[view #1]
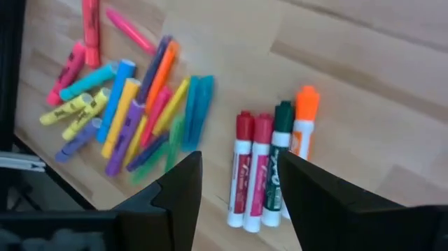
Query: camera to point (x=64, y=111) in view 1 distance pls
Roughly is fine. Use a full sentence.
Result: Point (x=64, y=111) in view 1 lies at roughly 34 centimeters from the camera.
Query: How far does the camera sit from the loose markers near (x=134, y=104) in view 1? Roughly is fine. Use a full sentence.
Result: The distance between the lens and the loose markers near (x=134, y=104) in view 1 is 28 centimeters.
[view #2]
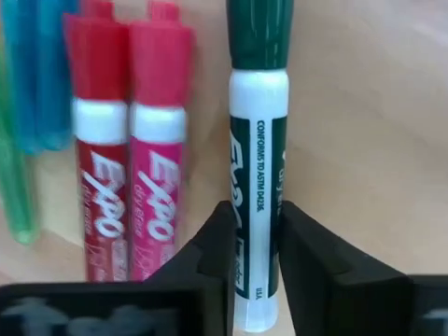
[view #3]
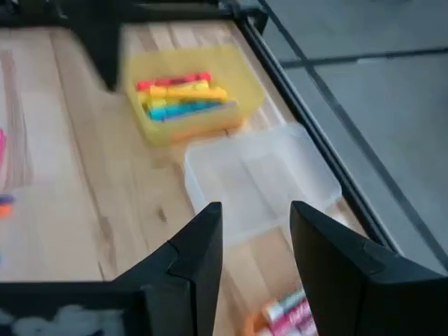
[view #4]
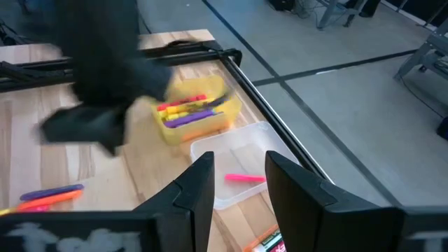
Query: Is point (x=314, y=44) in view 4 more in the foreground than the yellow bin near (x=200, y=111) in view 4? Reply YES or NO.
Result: NO
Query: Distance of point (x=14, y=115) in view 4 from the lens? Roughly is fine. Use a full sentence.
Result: The z-distance from the camera to point (x=14, y=115) in view 4 is 48 centimeters.
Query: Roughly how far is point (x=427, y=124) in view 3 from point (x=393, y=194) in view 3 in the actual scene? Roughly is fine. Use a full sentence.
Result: The vector from point (x=427, y=124) in view 3 to point (x=393, y=194) in view 3 has a length of 79 centimeters.
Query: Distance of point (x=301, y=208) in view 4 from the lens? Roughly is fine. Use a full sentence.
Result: The distance from the camera to point (x=301, y=208) in view 4 is 8 centimeters.
